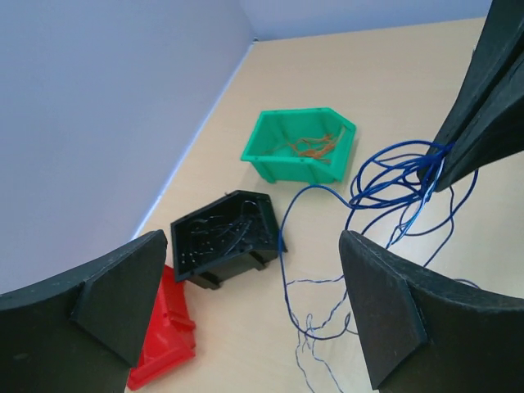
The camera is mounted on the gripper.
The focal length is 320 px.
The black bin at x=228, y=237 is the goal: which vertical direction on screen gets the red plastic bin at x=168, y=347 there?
up
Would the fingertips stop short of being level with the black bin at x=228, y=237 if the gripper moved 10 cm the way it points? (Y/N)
Y
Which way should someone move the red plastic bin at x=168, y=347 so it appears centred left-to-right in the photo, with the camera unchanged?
right
